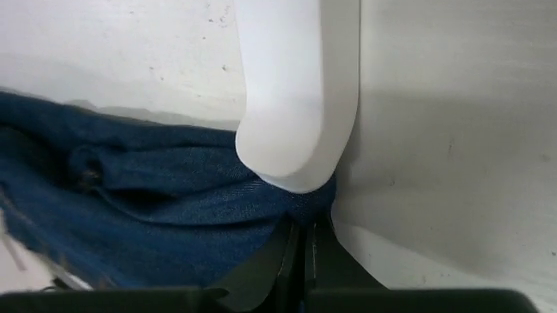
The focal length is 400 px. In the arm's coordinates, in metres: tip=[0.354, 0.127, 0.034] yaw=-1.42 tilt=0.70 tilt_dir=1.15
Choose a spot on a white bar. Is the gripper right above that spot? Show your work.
White bar: at (295, 52)
Spot straight below the gripper: (318, 207)
Error right in the image ≈ 0.007 m, ignoring height (the point only appears left of the landing spot because of the viewpoint)
Error up in the image ≈ 0.065 m
Image right, in the arm's axes = (cos(yaw), sin(yaw)) = (cos(-1.42), sin(-1.42)) = (0.150, -0.989)
Image up, in the arm's axes = (-sin(yaw), cos(yaw)) = (0.989, 0.150)
Move = error right · image right + error up · image up = 0.007 · (0.150, -0.989) + 0.065 · (0.989, 0.150) = (0.065, 0.003) m
Goal = tip + move = (0.354, 0.127) + (0.065, 0.003) = (0.419, 0.130) m
Distance to move = √(0.065² + 0.003²) = 0.065 m
Lined up (within 0.02 m)? 0.065 ≥ 0.02, so no
